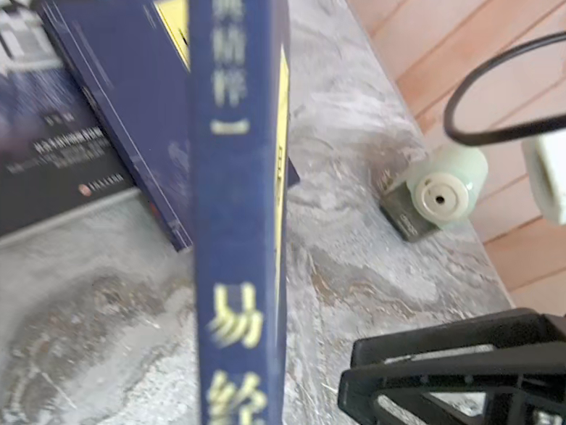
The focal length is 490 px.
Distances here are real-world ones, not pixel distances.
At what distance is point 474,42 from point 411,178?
242 millimetres

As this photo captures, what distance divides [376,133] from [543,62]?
8.01 inches

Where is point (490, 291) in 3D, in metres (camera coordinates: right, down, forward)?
(0.227, 0.084, 0.555)

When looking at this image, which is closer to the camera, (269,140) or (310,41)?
(269,140)

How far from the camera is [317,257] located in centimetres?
42.1

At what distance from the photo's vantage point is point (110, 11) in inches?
13.96

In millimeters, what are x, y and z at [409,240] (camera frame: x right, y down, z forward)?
(123, 28, 498)

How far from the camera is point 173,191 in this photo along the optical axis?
1.103 feet

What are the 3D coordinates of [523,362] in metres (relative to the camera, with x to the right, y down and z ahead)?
(0.077, 0.046, 0.162)

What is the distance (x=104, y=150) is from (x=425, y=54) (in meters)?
0.469

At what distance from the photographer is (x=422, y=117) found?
679mm

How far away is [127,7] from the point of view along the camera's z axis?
363mm

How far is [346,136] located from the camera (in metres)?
0.514

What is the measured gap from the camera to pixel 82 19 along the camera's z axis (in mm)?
339

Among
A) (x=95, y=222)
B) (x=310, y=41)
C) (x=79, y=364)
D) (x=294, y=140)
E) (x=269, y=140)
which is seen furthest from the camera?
(x=310, y=41)

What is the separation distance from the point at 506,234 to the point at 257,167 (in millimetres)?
665

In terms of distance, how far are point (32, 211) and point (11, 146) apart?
0.042m

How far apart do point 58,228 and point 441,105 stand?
51.5cm

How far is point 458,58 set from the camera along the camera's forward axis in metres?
0.630

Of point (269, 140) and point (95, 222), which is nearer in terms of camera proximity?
point (269, 140)

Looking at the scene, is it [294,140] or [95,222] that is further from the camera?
[294,140]

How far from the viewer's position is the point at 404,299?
465 millimetres

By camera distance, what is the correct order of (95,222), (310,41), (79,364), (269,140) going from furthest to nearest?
(310,41) > (95,222) > (79,364) > (269,140)
